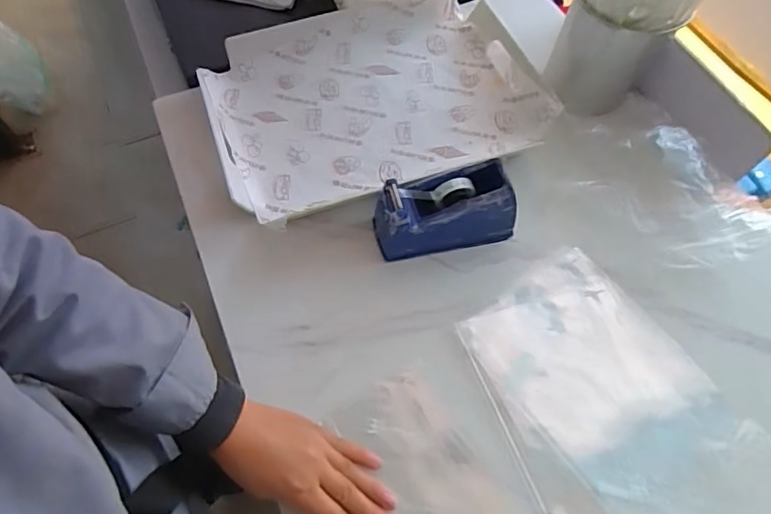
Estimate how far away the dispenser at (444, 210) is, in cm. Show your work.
Endpoints: (372, 226), (516, 198)
Real size ~ 14.7 cm
Apparent size = sqrt((516 - 372)**2 + (226 - 198)**2) = 147 px
Focal length ~ 530 px
Depth = focal length * real size / apparent size = 530 * 14.7 / 147 = 53.0 cm
